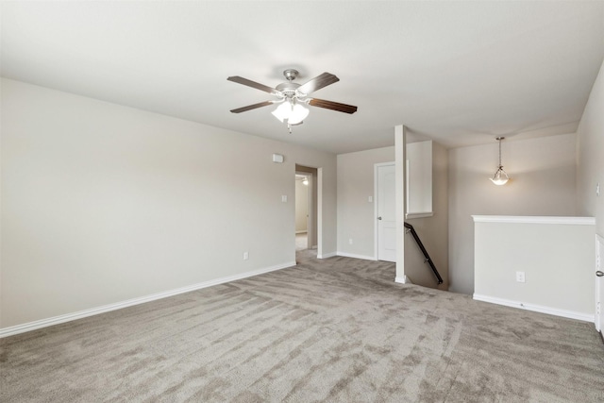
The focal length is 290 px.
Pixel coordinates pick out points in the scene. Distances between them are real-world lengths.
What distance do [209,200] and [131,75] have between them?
6.44 ft

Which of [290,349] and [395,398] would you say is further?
[290,349]

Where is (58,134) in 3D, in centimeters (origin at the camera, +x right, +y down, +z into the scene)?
(-248, -68, 291)

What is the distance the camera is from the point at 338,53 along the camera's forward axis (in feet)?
7.20

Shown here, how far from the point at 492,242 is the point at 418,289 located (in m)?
1.10

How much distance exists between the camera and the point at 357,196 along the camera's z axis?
6344mm

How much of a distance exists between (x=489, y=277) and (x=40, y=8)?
15.4 ft

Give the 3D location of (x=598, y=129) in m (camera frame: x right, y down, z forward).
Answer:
(2.77, -0.67, 2.67)

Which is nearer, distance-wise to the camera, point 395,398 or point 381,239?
point 395,398

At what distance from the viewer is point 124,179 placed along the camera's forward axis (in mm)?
3352

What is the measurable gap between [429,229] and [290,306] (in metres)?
3.20

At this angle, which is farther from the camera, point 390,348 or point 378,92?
point 378,92

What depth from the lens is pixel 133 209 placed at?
344 cm

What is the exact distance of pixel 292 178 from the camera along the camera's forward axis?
5.46 metres

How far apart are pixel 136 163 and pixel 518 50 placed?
3931 mm

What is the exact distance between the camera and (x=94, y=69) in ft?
8.11

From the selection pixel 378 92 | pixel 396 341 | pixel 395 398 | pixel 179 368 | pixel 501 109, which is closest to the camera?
pixel 395 398

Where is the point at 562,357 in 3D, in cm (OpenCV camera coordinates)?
(201, 120, 221)

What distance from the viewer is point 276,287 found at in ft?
13.3

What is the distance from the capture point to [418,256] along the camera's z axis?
477 cm

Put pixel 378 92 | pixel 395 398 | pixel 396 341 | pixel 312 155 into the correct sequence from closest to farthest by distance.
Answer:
1. pixel 395 398
2. pixel 396 341
3. pixel 378 92
4. pixel 312 155

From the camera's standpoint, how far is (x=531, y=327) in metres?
2.74

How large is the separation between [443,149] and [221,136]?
168 inches
